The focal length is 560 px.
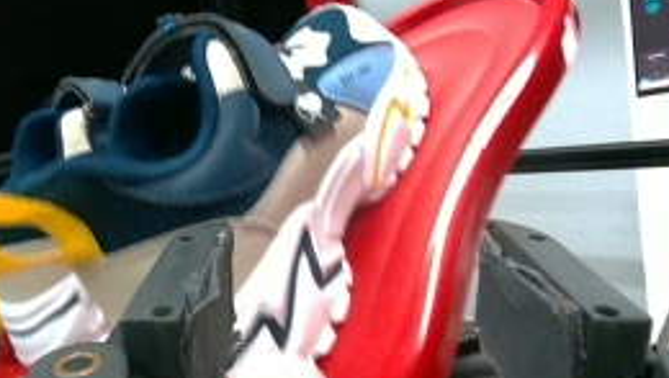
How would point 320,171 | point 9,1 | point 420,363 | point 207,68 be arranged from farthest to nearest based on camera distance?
1. point 9,1
2. point 320,171
3. point 207,68
4. point 420,363

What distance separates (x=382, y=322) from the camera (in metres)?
0.183

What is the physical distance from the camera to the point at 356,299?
0.202 m

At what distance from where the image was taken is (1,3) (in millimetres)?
1146

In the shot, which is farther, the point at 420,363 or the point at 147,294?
the point at 420,363

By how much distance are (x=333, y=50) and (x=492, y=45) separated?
80 mm

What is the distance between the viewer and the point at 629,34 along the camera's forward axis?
55.78 inches

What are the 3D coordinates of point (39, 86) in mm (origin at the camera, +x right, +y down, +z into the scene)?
(-633, -221, 1186)

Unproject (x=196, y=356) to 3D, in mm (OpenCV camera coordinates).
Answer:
(-18, 22, 72)

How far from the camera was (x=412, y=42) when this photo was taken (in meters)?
0.332

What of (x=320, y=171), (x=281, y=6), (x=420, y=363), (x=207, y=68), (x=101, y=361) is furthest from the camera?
(x=281, y=6)

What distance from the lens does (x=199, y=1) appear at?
58.74 inches

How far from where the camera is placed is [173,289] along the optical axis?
0.076m

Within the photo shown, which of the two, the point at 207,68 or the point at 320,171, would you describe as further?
the point at 320,171

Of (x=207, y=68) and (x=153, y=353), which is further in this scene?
(x=207, y=68)

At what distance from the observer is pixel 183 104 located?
22.1 cm

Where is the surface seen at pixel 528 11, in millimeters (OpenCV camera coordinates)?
(92, -84, 277)

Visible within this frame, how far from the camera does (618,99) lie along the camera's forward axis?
1475 mm

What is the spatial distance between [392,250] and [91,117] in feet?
0.530

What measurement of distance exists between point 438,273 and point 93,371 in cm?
13.9

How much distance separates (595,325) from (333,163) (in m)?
0.157

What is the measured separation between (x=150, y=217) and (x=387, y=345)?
0.087 metres

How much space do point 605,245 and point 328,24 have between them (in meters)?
1.545
